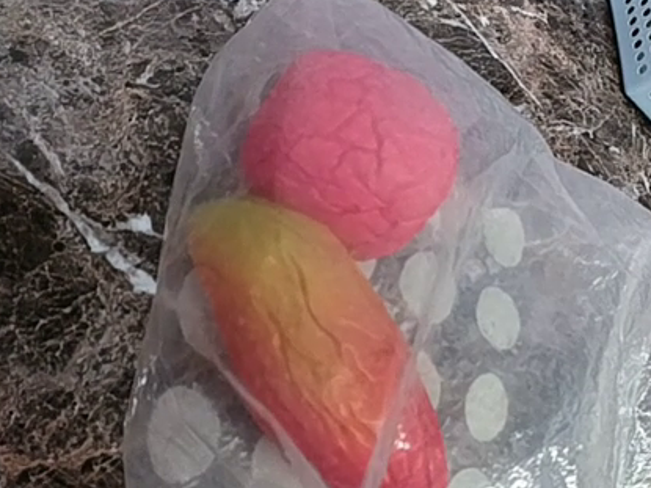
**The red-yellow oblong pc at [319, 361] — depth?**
approximately 130 millimetres

